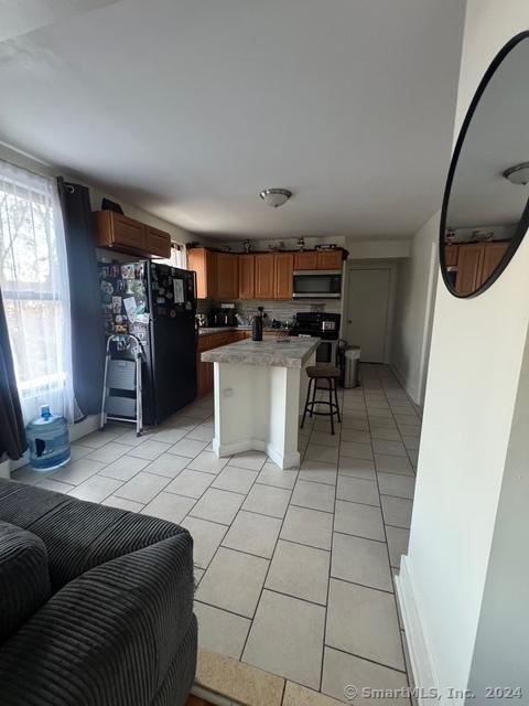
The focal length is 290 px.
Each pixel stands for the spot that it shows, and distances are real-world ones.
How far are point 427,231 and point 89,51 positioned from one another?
4.01 m

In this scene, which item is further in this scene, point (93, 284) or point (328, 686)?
point (93, 284)

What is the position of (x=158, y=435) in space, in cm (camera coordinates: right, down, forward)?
(-106, 82, 294)

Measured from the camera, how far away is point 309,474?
226 cm

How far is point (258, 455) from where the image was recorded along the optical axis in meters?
2.56

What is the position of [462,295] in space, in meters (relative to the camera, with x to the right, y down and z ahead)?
(0.61, -0.18, 0.91)

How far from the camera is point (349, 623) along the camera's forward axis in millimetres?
1217

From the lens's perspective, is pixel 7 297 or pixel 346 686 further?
pixel 7 297

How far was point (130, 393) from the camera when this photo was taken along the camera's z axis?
9.91ft

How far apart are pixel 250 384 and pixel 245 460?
638mm

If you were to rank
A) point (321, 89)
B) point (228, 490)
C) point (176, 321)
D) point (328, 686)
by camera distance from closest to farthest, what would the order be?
1. point (328, 686)
2. point (321, 89)
3. point (228, 490)
4. point (176, 321)

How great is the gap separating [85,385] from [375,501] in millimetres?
2685

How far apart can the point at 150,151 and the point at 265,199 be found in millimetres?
1179

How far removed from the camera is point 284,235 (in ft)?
16.2

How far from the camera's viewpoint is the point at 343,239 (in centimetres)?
495

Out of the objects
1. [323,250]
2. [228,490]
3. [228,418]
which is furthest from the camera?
[323,250]

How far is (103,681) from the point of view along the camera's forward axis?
53 centimetres

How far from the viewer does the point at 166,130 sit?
75.7 inches

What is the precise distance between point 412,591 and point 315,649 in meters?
0.45

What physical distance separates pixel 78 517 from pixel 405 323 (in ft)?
16.8

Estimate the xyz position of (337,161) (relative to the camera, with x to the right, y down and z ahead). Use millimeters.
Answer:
(586, -1530, 2346)

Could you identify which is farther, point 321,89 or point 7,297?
point 7,297

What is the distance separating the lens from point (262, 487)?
6.91 feet
